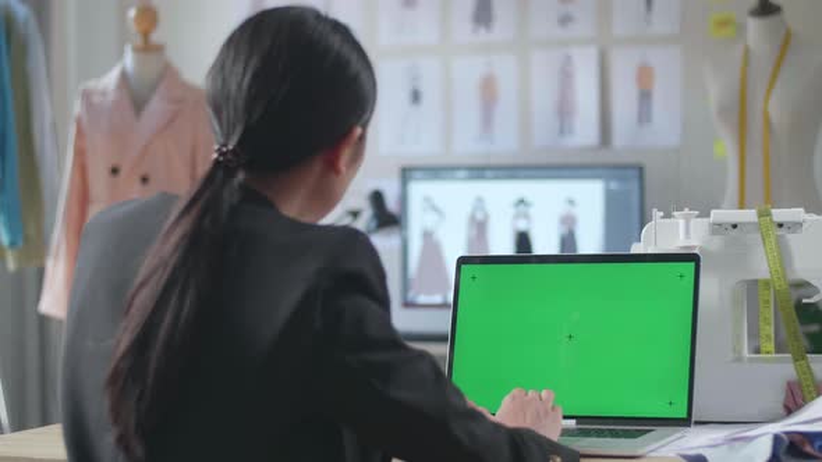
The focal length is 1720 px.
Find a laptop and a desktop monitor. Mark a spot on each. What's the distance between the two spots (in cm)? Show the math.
Laptop: at (581, 343), depth ≈ 247.3 cm
Desktop monitor: at (510, 219), depth ≈ 402.3 cm
Gap across the image ≈ 18.9 cm
Depth gap = 402.3 - 247.3 = 155.0 cm
Distance = √(gap across the image² + depth gap²) = √(18.9² + 155.0²) = 156.1 cm
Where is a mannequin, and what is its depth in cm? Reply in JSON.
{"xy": [144, 57], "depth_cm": 379.1}
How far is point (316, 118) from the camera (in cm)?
211.4
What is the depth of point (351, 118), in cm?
213.2
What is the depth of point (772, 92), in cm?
372.1
